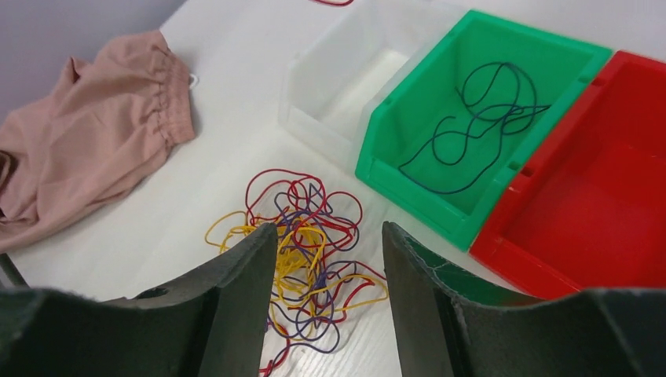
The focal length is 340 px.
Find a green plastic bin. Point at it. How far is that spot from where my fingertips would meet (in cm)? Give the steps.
Where the fingertips would meet: at (327, 228), depth ≈ 15.0 cm
Green plastic bin: at (561, 60), depth ≈ 27.0 cm
Forward = object depth - fingertip depth = 27.0 - 15.0 = 12.0 cm
Right of the fingertips ≈ 18.6 cm
Down from the fingertips ≈ -12.0 cm
Distance = sqrt(forward^2 + right^2 + down^2) = sqrt(12.0^2 + 18.6^2 + (-12.0)^2) = 25.2 cm
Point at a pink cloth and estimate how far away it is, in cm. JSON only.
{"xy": [89, 139], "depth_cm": 44.4}
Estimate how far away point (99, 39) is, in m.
0.589
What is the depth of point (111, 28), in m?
0.596
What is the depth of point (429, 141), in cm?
34.0
